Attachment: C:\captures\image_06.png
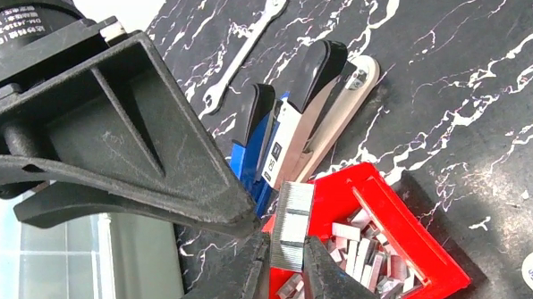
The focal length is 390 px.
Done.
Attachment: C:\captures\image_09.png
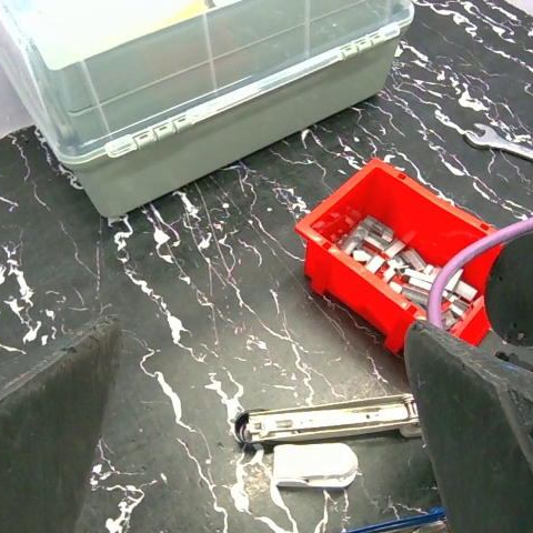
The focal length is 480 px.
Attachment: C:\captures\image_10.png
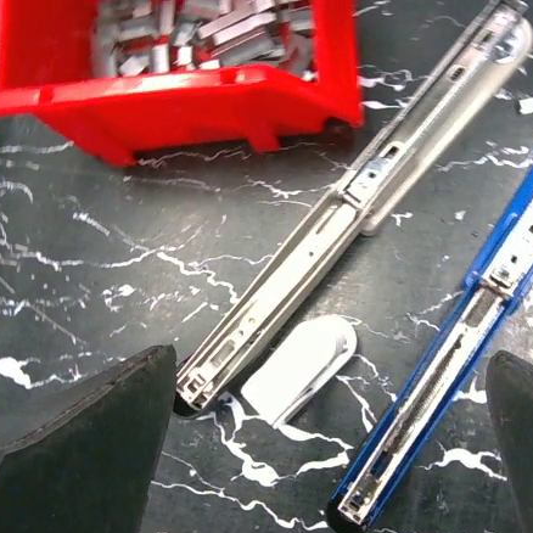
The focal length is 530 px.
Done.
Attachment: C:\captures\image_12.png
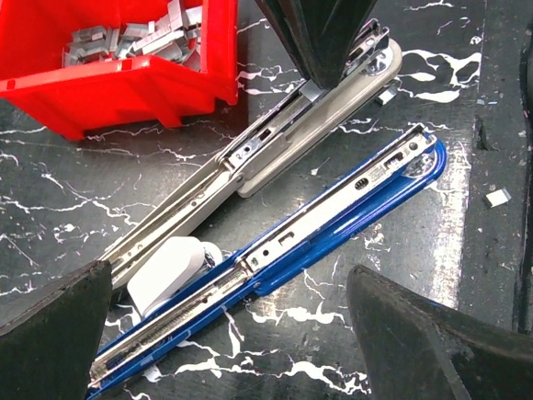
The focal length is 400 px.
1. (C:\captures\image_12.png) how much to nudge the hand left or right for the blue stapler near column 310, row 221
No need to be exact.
It's 49 millimetres right.
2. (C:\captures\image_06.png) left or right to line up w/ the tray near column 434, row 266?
Pretty sure it's right.
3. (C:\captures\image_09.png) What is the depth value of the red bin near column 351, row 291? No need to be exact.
About 436 millimetres.
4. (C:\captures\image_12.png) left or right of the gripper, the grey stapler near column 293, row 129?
I'd say right.
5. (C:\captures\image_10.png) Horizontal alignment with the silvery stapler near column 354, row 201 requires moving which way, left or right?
That's right.
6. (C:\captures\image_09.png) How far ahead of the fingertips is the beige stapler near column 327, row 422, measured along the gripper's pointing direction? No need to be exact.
Estimated 71 millimetres.
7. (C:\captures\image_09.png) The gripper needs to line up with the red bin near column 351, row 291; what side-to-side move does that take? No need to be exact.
My estimate is 77 millimetres right.
